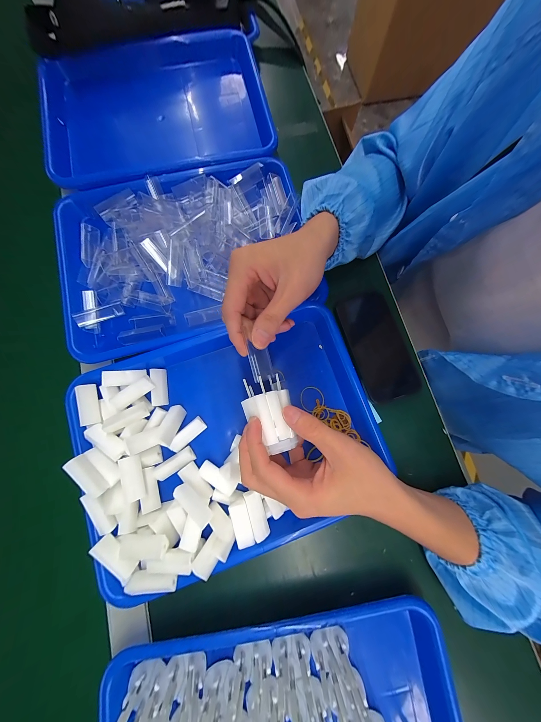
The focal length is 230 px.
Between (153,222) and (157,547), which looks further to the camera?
(153,222)

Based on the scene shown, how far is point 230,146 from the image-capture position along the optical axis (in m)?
0.397

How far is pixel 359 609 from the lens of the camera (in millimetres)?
240

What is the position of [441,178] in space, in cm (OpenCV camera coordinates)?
(19.4, -20.7, 26.5)

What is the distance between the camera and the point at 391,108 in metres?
1.320

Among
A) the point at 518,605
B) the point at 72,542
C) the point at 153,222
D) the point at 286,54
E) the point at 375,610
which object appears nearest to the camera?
the point at 518,605

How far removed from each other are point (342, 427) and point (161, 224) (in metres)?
0.341

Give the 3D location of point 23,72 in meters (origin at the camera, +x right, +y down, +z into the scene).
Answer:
(-0.637, -0.745, 0.603)

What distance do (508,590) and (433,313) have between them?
33.2 cm

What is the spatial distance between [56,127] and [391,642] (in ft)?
2.709

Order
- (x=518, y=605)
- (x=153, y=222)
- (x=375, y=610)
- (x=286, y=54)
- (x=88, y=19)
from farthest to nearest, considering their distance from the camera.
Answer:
(x=286, y=54) → (x=88, y=19) → (x=153, y=222) → (x=375, y=610) → (x=518, y=605)

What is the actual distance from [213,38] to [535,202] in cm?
55.2

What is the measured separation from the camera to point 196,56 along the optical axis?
0.396m

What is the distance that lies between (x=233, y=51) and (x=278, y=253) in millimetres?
475

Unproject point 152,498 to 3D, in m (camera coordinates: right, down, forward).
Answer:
(-0.130, 0.151, 0.257)

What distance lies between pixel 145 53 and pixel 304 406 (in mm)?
622

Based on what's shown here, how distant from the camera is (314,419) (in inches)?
7.93

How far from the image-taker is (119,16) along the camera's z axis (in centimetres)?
35.5

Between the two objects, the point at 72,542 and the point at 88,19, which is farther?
the point at 72,542

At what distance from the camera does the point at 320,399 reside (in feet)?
0.968

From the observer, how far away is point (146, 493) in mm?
250

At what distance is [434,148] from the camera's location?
24.9 centimetres

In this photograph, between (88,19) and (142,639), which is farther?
(88,19)
